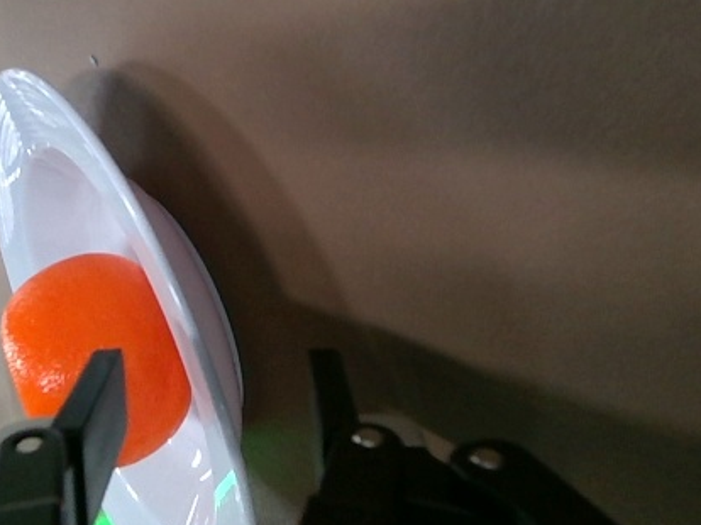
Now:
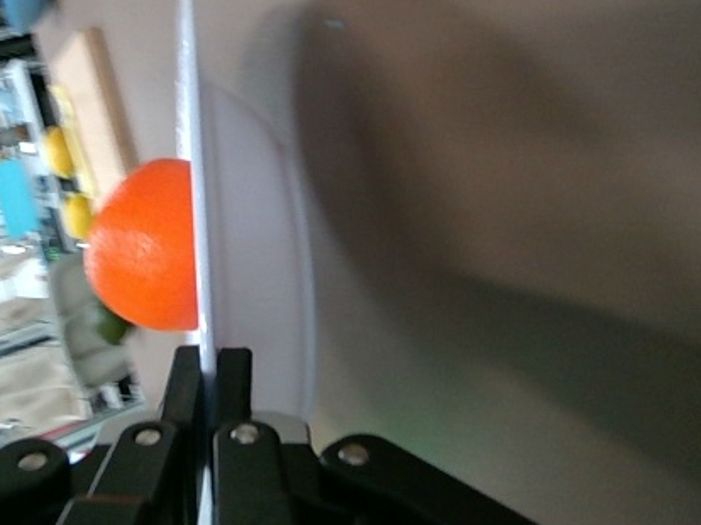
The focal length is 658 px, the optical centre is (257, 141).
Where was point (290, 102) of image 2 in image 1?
hidden
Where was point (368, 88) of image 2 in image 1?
[123, 120]
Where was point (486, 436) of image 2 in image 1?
hidden
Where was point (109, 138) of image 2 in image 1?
out of view
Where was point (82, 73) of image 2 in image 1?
out of view
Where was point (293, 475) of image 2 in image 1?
on the gripper
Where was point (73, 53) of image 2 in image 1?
out of view
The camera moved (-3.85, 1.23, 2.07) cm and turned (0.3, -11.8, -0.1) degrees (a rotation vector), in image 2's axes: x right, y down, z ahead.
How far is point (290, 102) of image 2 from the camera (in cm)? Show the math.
In image 1: hidden, so can't triangulate
Depth ≈ 29.0 cm
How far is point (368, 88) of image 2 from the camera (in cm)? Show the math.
In image 1: (123, 120)
Lens distortion: small
Without the rotation = (123, 120) rotated by (-0.3, 11.8, 0.1) degrees = (260, 124)
Shift in x = 260 - 368 = -108 px
Pixels from centre = 260 - 257 = 3 px
Depth = (focal length × move right - pixels from centre × move ahead) / shift = (658 × (-3.85) - 3 × 2.07) / (-108) = (-2533.3 - 6.21) / (-108) = -2539.51 / (-108) = 23.5 cm
